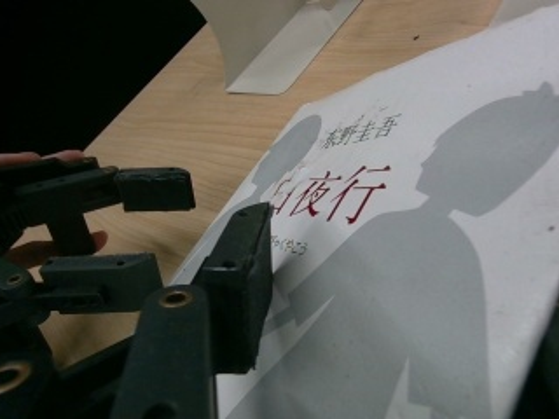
Point x=137, y=290 appears at a camera distance of 14.4 cm.
Straight-line distance, point x=201, y=131 to point x=123, y=96: 52.0 cm.
The z-distance from the camera to point x=123, y=96 is 78.1 cm.
The depth offset of point x=280, y=58 relative to point x=46, y=212 is 14.3 cm.
From the viewpoint of this photo, point x=112, y=273 is 14.1 cm away.
